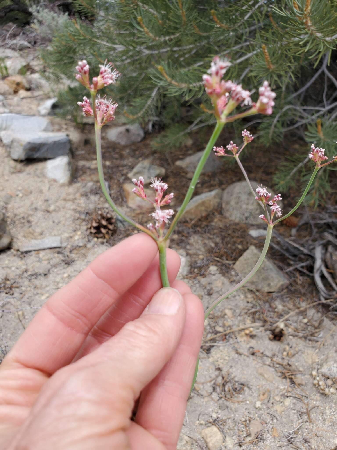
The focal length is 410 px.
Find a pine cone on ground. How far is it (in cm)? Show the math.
Position in the image: (102, 224)
Opposite edges: (100, 209), (104, 238)
Span in pixels = sqrt((104 - 100)^2 + (238 - 209)^2) = 29 px
True span ≈ 6.0 cm
Depth = focal length * true span / span in pixels = 410 * 6.0 / 29 = 84.8 cm
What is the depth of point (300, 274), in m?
0.770
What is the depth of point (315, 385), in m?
0.590
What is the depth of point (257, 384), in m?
0.594
